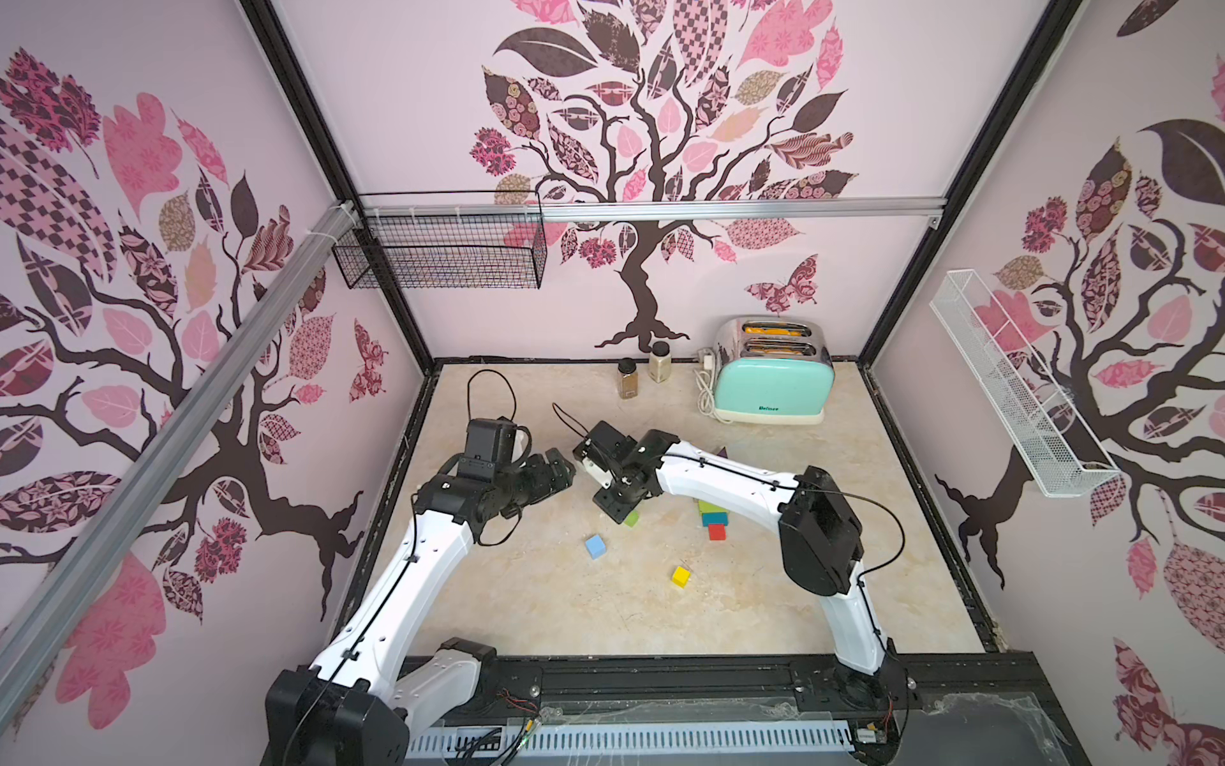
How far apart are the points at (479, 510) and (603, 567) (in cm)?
41.6
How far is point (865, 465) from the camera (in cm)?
103.4
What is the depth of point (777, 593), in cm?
86.4
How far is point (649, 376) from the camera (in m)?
1.20
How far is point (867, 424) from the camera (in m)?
1.11
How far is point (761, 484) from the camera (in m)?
0.55
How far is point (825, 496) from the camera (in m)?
0.53
